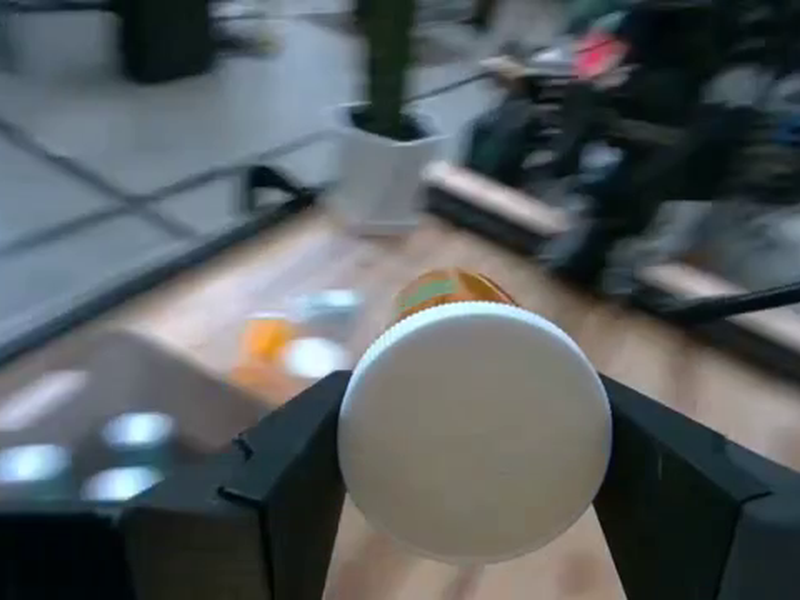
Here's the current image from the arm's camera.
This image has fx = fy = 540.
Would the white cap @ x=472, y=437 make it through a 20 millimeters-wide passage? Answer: No.
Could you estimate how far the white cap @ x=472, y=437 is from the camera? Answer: 3.4 inches.
